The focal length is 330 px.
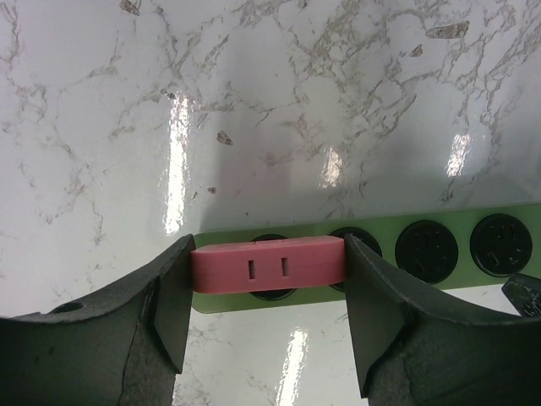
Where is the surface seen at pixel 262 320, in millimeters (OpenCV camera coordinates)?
(-10, 87, 246)

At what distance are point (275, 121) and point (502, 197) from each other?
17.0 cm

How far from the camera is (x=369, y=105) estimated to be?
8.06 inches

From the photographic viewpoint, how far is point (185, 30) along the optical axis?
7.21 inches

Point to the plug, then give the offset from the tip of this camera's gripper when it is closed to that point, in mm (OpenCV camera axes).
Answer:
(269, 265), offset (-1, 5, -19)

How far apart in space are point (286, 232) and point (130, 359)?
0.397 feet

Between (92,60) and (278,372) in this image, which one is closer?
(92,60)

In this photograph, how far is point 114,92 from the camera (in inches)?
7.46

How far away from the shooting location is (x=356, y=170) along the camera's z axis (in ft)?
0.711

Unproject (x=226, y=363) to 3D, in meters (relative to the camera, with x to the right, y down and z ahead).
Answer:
(-0.038, 0.123, 0.256)

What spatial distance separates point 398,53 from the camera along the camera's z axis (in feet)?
0.645

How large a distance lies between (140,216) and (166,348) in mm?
134

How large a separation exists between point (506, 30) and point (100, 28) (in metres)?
0.236

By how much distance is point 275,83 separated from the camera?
19.6cm

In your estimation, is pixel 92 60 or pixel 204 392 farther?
pixel 204 392

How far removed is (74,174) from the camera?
0.202 metres

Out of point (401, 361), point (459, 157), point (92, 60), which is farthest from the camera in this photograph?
point (459, 157)

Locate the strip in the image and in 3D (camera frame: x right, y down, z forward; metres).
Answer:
(439, 255), at (0.094, 0.029, 0.188)

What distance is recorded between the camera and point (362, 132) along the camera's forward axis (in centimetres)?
20.9
